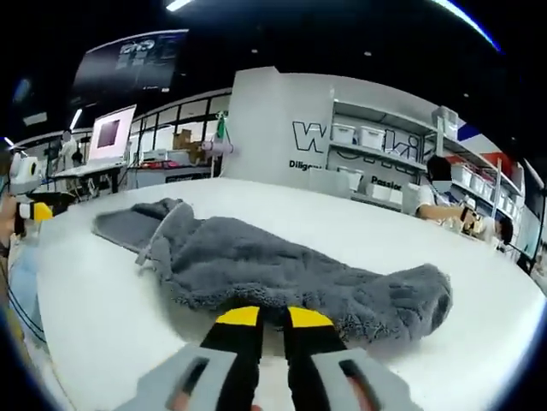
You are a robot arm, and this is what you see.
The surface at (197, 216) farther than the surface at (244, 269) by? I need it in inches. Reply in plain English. I'd say 8.9 in.
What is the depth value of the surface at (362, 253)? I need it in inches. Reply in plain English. About 13.4 in from the camera.
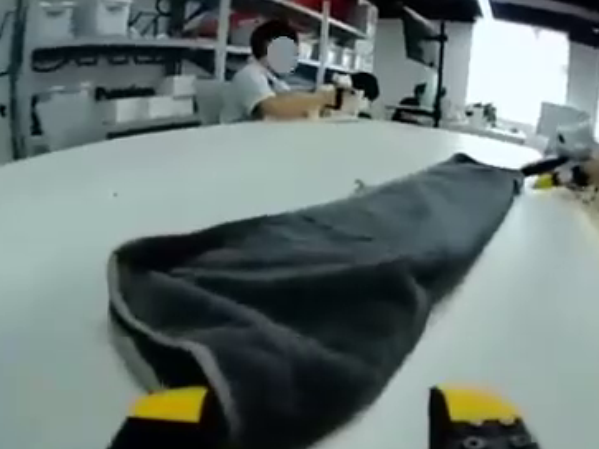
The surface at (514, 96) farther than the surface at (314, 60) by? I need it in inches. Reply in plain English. I'd say 45.3 in.
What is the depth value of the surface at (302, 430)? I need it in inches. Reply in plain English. About 4.9 in from the camera.
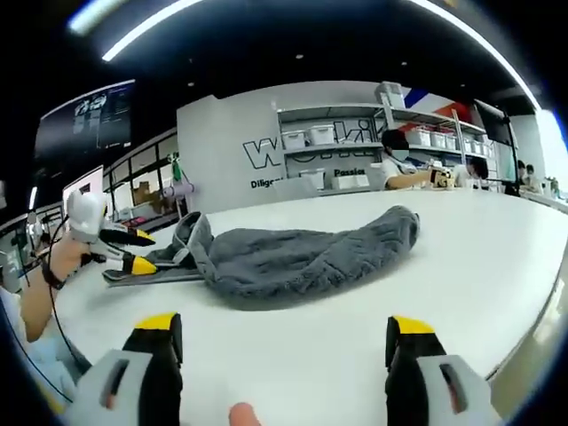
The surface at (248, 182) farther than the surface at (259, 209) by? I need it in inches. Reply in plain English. I'd say 70.1 in.
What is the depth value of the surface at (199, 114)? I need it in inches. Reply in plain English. About 97.0 in from the camera.
